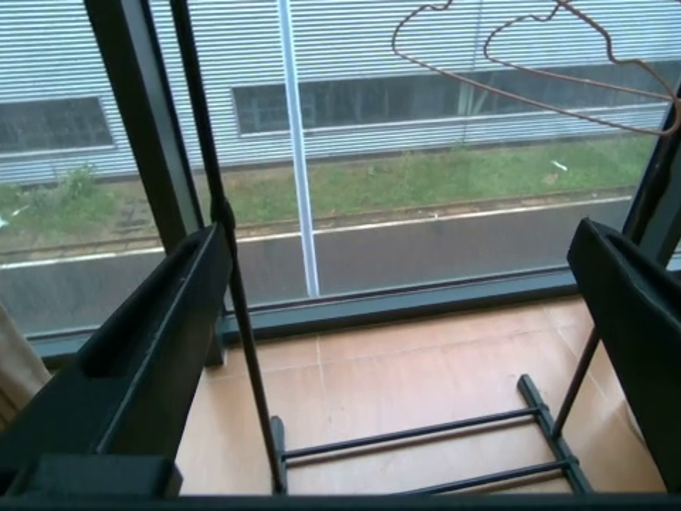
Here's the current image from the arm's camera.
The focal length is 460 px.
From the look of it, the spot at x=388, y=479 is 1.15 meters from the camera.
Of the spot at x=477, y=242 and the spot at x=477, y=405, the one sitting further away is the spot at x=477, y=242.
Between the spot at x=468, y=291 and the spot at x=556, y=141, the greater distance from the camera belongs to the spot at x=468, y=291.
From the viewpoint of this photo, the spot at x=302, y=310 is 1.53 meters away.
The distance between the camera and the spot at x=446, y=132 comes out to 1.27 meters.
